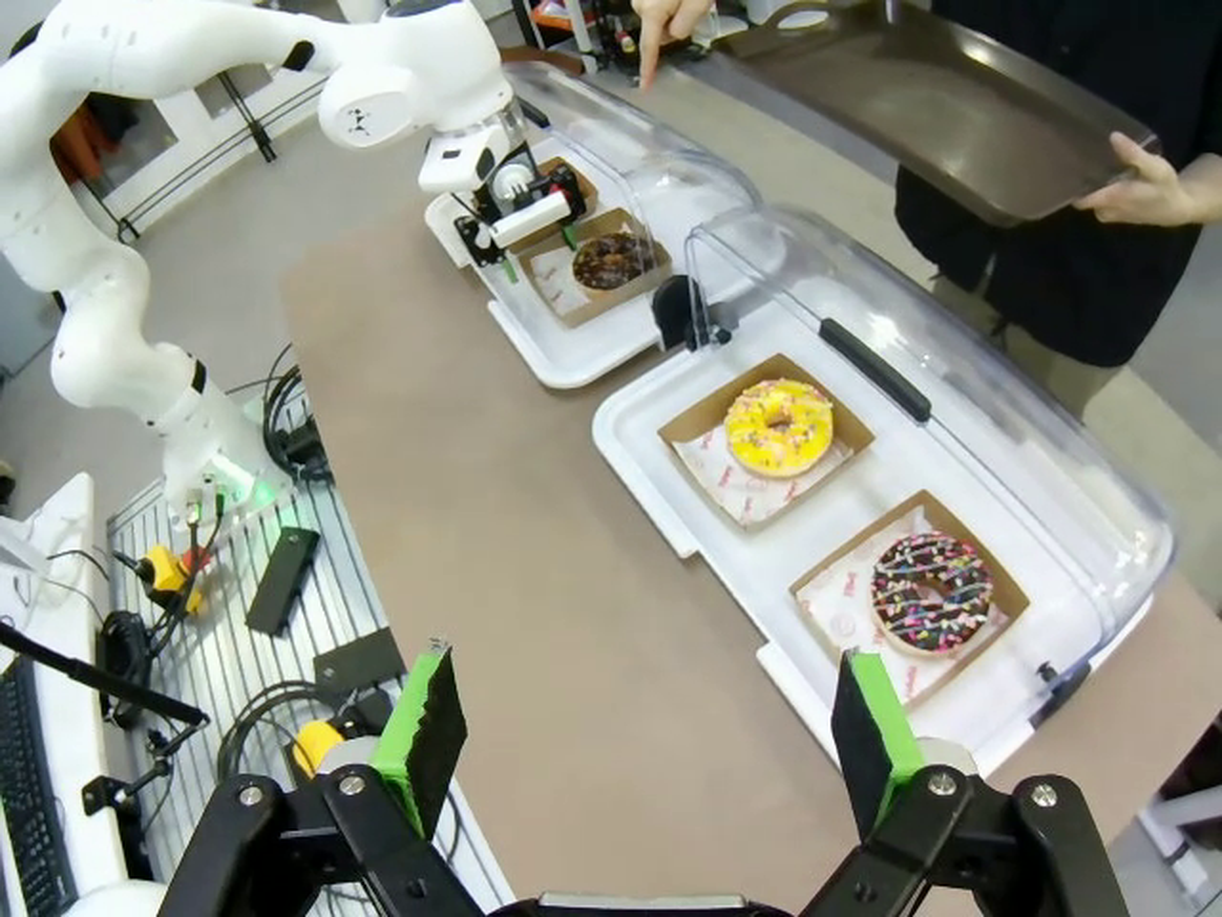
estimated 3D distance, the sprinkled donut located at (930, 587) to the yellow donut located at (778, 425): 7.7 inches.
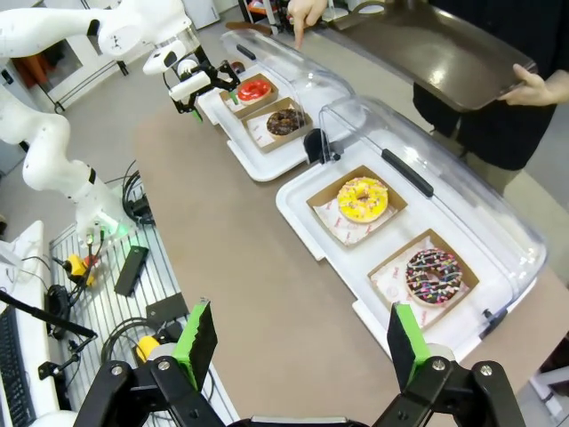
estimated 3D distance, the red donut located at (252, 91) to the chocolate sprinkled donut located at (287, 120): 6.9 inches.
